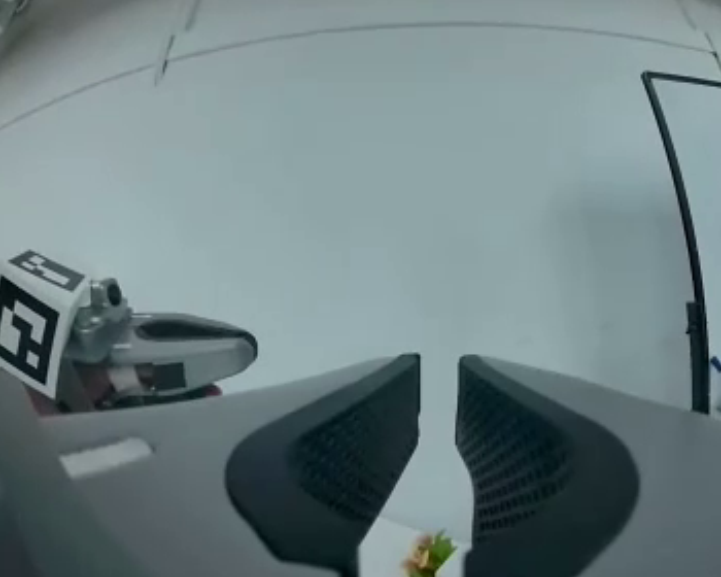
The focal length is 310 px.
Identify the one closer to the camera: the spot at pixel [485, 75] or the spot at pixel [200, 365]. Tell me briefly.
the spot at pixel [200, 365]
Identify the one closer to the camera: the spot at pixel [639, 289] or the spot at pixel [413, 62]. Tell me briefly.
the spot at pixel [639, 289]
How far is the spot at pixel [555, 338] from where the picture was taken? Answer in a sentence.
The depth is 76.9 centimetres.
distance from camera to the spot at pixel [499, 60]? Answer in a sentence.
It's 76.8 centimetres away.
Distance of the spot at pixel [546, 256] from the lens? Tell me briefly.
Maybe 76.5 centimetres.
